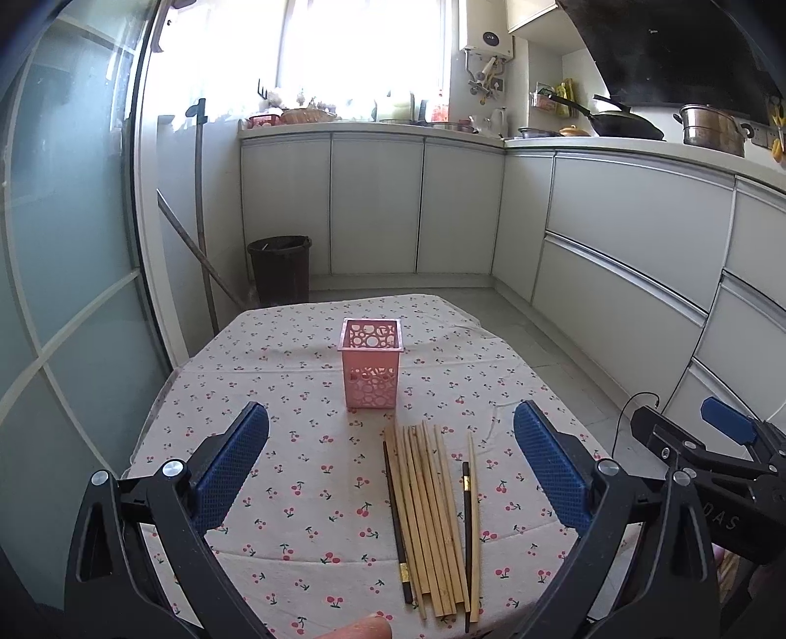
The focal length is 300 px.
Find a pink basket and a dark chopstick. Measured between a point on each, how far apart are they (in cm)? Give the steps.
Pink basket: at (361, 358), depth ≈ 36.5 cm
Dark chopstick: at (394, 508), depth ≈ 26.7 cm
Difference across the image ≈ 15.1 cm
Depth difference = 36.5 - 26.7 = 9.8 cm
Straight-line distance = √(difference across the image² + depth difference²) = √(15.1² + 9.8²) = 18.0 cm
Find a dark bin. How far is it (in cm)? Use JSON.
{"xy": [279, 260], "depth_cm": 102.7}
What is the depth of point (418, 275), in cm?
146.7
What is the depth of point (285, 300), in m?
1.112
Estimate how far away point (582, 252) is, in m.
0.847
